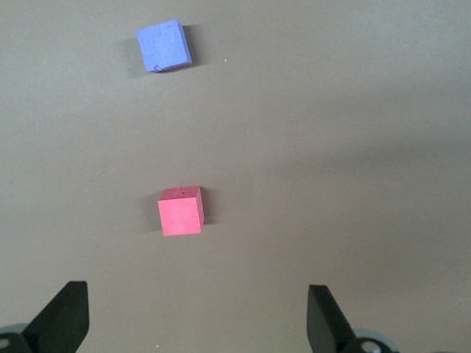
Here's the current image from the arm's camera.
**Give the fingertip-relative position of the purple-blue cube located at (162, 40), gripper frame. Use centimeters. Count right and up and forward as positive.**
(-7.3, +20.3, +37.2)

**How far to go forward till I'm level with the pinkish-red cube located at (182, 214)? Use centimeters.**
40.7

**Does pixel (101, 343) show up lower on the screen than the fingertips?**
yes

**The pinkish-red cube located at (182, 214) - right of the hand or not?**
no

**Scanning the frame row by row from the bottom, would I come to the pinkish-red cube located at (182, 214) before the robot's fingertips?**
no

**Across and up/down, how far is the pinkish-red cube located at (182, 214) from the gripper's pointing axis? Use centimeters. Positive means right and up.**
(-5.2, -4.9)

